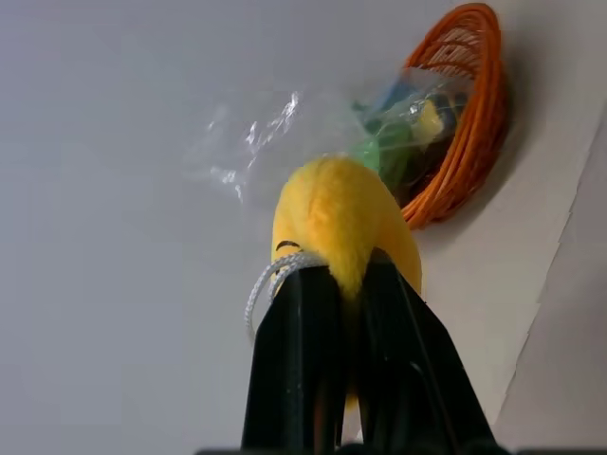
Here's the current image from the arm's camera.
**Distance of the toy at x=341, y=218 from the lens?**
~8.0 cm.

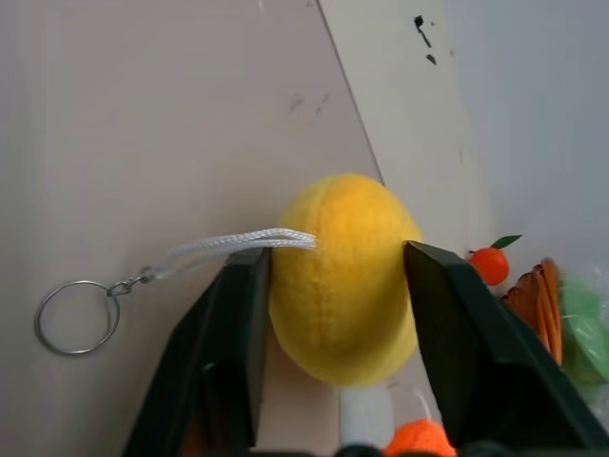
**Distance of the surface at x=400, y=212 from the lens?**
~10.8 cm.

